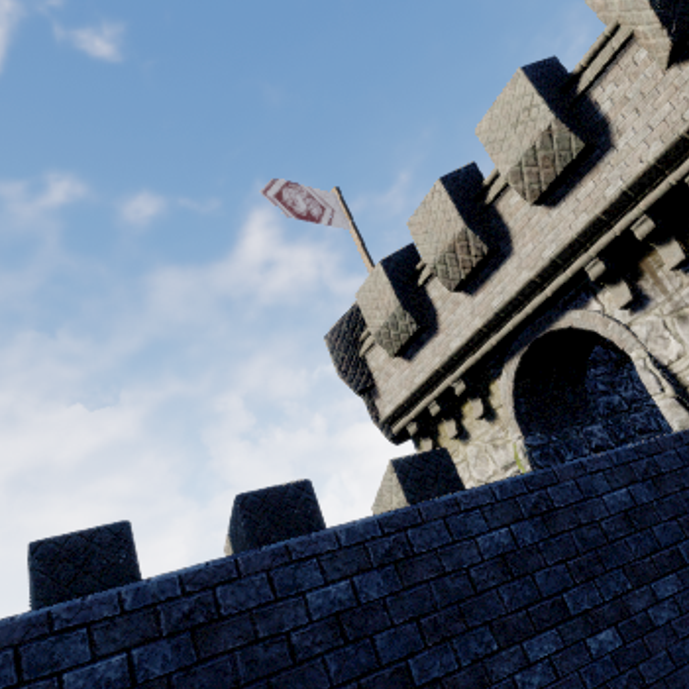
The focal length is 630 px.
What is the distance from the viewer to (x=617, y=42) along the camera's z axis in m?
9.18

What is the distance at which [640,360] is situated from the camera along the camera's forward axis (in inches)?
392

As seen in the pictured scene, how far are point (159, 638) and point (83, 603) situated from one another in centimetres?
61

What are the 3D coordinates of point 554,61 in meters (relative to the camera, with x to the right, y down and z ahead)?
(3.59, -4.88, 10.85)

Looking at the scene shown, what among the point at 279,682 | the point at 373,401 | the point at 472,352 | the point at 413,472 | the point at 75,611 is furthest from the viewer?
the point at 373,401

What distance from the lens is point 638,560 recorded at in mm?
6939

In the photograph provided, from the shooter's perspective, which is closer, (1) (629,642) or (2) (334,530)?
(2) (334,530)

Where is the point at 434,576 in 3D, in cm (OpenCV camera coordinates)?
(81, 210, 583)

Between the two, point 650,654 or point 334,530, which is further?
point 650,654

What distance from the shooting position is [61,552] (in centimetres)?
847

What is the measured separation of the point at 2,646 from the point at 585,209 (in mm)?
9418

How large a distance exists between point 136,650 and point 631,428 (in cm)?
1449

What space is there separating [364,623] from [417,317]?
8789mm

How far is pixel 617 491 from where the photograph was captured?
735 centimetres

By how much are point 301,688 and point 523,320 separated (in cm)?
812

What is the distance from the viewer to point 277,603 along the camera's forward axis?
511 cm

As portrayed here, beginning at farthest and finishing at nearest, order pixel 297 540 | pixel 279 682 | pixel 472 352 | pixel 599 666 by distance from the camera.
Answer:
pixel 472 352
pixel 599 666
pixel 297 540
pixel 279 682

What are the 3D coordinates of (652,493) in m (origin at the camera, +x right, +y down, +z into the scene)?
(3.57, 1.73, 7.57)

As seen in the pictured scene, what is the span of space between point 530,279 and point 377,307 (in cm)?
402

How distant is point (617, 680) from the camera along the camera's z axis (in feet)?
19.9

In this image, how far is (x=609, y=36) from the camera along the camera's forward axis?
9418mm

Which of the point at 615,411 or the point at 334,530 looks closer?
the point at 334,530

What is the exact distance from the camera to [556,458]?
12290 millimetres
